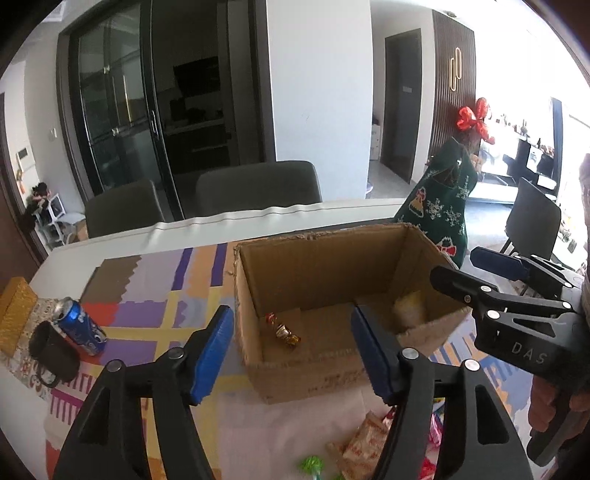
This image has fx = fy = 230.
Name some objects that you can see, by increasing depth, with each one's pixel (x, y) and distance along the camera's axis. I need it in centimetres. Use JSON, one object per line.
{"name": "gold wrapped candy", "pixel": [282, 332], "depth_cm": 30.3}
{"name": "brown cardboard box", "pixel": [311, 281], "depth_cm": 30.4}
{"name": "green christmas gift bag", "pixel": [436, 205], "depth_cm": 32.3}
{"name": "dark gray chair", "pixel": [258, 186], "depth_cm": 62.6}
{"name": "dark gray chair", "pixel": [136, 205], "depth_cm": 64.9}

